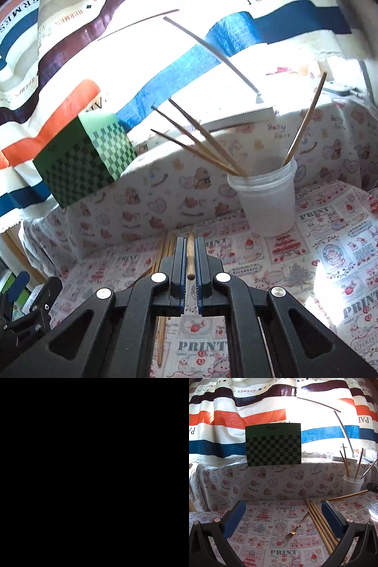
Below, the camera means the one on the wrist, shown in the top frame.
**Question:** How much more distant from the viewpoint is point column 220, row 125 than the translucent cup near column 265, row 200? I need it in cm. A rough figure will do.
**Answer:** Approx. 7 centimetres

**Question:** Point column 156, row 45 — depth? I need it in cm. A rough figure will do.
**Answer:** Approx. 28 centimetres

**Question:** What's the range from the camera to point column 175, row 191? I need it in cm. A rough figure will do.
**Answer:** Approx. 31 centimetres

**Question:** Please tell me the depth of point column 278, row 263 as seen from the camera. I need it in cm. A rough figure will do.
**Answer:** Approx. 19 centimetres

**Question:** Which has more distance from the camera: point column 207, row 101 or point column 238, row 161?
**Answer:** Point column 207, row 101

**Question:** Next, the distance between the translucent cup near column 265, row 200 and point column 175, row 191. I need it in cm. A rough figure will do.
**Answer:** Approx. 16 centimetres

